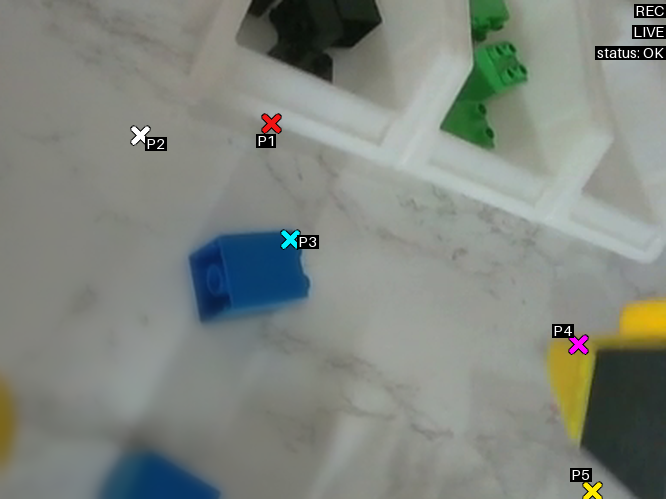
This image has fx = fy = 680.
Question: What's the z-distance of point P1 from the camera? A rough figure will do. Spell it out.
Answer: Three hundred twenty-five millimetres

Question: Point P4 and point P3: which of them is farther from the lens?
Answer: Point P3

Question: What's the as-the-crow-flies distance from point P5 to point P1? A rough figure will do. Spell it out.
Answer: Two hundred ninety-six millimetres

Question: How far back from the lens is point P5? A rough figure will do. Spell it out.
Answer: Four hundred twenty-one millimetres

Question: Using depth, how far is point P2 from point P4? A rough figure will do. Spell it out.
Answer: Two hundred seven millimetres

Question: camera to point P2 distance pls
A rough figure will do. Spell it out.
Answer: Three hundred nine millimetres

